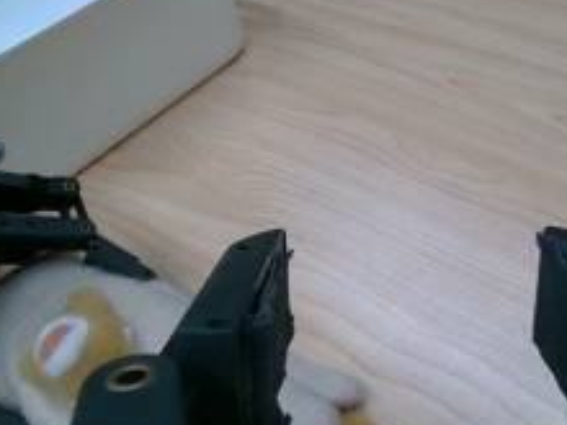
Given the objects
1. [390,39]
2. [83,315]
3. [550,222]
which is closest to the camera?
[83,315]

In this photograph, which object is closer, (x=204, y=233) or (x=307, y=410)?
(x=307, y=410)

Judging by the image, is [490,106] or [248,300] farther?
[490,106]

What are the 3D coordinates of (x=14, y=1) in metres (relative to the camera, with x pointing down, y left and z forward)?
(-0.177, 0.223, 0.513)

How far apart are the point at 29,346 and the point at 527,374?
0.659 ft

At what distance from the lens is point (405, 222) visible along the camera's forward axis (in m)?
0.29

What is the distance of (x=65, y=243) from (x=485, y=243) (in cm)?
19.6

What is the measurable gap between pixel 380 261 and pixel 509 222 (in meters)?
0.07

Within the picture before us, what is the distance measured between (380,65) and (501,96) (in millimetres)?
95

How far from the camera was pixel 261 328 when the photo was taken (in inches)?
3.06

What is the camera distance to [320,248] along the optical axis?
293mm

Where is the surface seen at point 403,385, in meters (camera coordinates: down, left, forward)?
(0.072, -0.050, 0.227)

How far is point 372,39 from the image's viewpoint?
42.2cm

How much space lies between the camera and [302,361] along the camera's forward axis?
241mm

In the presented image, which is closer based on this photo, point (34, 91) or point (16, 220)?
point (16, 220)

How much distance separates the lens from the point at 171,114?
16.65 inches

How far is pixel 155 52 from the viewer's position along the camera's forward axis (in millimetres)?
398

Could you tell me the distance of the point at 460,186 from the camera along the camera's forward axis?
0.29 metres

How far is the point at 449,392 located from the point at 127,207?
9.05 inches

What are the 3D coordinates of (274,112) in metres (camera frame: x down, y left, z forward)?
(-0.068, 0.005, 0.390)

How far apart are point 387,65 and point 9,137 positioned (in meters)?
0.24

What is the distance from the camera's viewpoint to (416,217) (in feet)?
0.94

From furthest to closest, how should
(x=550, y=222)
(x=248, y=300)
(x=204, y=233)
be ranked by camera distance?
(x=204, y=233) → (x=550, y=222) → (x=248, y=300)
